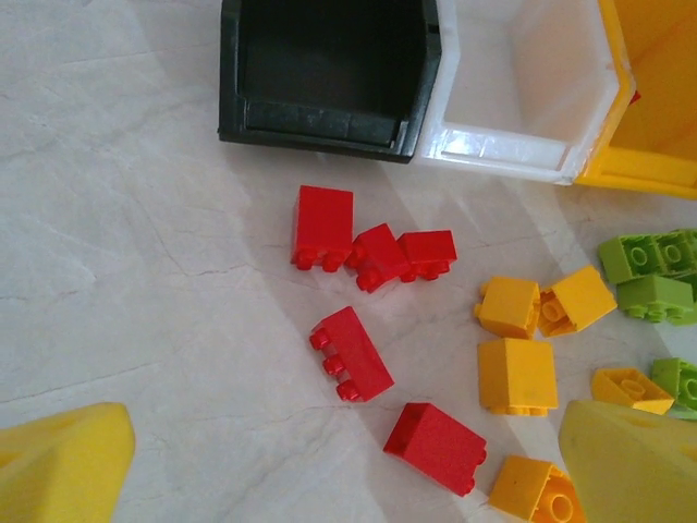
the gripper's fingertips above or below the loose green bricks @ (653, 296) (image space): Below.
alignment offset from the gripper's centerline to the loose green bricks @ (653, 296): 0.209 m right; 0.073 m down.
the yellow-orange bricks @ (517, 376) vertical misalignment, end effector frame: 0.092 m down.
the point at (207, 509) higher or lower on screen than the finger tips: Lower.
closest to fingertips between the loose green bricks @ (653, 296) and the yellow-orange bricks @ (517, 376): The yellow-orange bricks.
